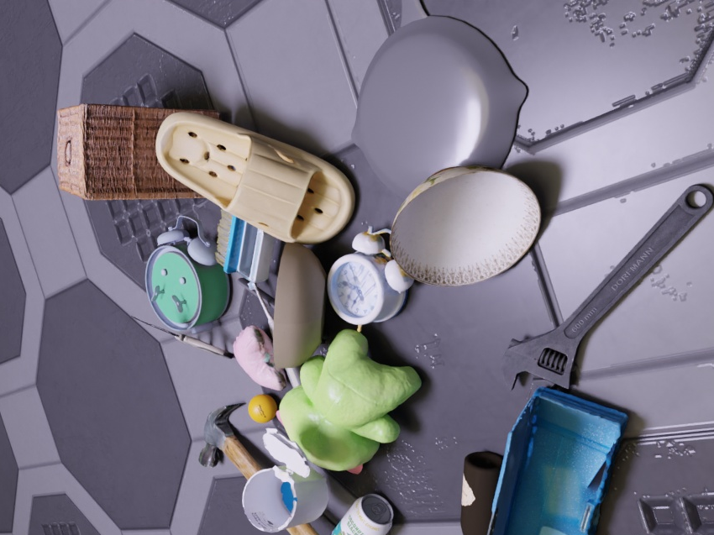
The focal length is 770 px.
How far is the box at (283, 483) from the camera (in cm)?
92.7
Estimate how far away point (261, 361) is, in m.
1.022
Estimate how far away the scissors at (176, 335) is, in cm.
108.1
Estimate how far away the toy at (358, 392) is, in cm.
93.3
